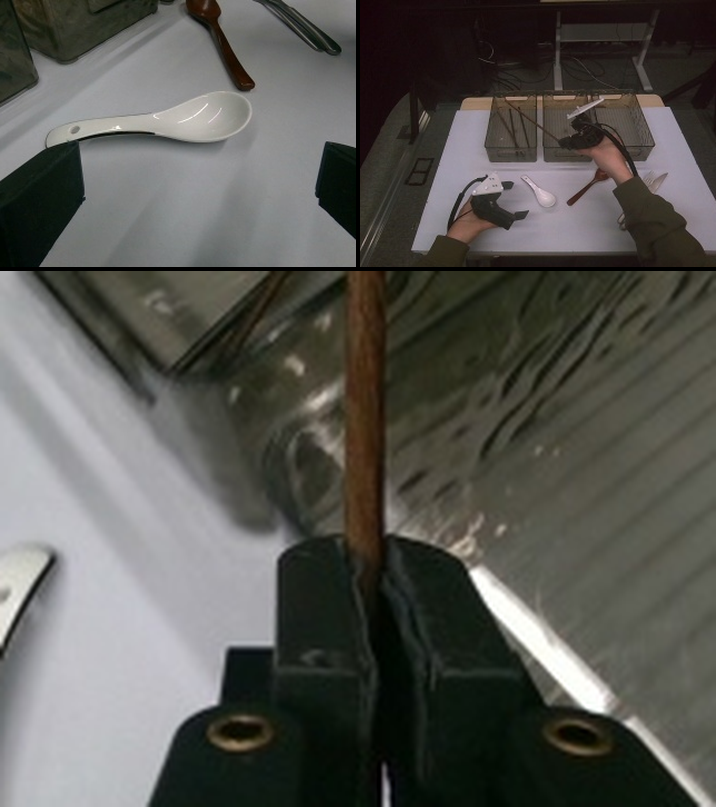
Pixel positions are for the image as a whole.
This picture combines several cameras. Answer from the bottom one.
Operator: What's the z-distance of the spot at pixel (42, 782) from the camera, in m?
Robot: Looks like 0.20m.
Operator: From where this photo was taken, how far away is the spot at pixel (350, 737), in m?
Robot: It's 0.07m away.
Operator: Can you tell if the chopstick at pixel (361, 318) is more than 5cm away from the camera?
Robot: Yes
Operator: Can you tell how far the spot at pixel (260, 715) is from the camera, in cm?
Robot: Estimated at 7cm.
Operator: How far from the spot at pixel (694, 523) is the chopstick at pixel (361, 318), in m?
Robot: About 0.16m.
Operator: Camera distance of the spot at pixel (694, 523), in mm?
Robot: Depth: 222mm.
